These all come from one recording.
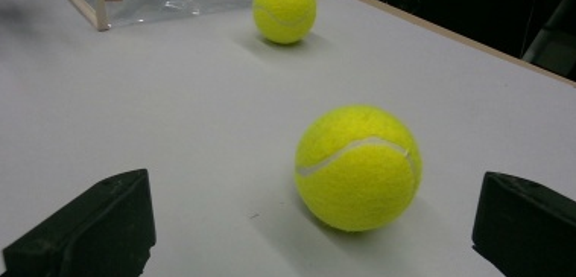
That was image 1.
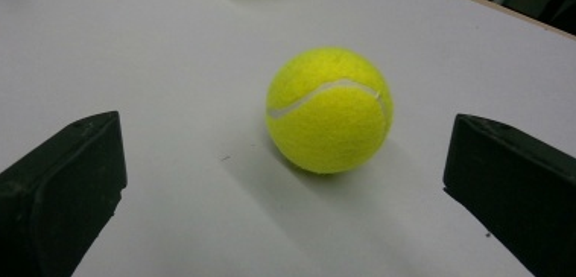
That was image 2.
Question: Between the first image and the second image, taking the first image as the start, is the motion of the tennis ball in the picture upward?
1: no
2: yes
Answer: 2

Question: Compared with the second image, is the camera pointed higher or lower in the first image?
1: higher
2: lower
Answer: 1

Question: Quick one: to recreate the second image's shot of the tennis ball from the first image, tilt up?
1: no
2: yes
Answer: 1

